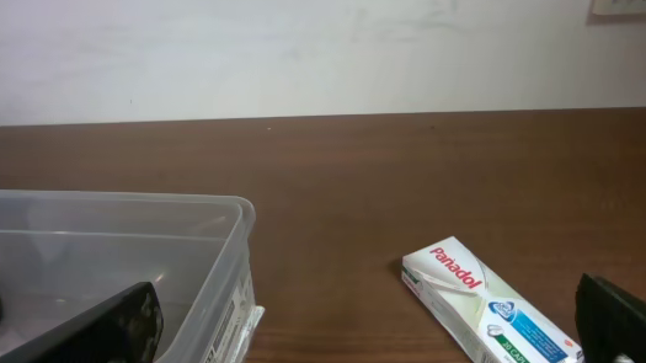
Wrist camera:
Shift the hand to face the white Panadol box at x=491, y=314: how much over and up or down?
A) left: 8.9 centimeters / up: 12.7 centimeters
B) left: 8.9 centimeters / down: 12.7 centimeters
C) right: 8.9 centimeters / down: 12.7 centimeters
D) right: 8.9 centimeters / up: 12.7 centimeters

C

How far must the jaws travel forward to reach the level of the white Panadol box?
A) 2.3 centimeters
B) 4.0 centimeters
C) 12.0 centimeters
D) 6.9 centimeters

C

